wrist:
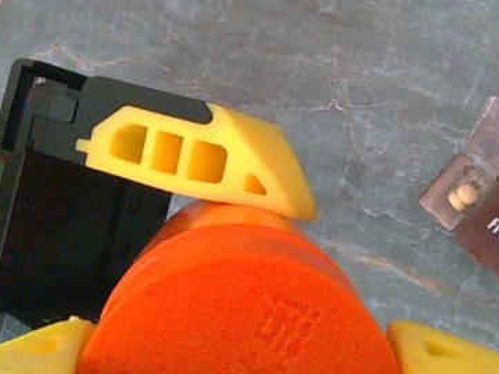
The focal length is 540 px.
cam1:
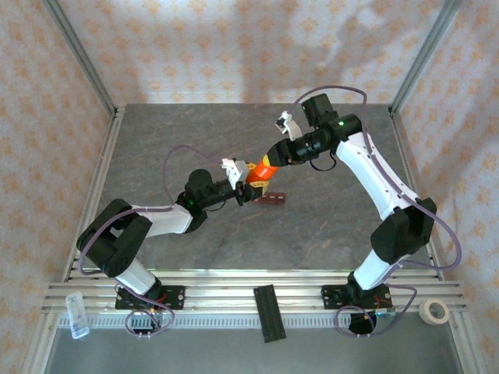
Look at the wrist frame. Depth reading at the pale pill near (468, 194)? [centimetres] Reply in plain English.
The pale pill near (468, 194) appears at a camera distance of 29.4 cm.

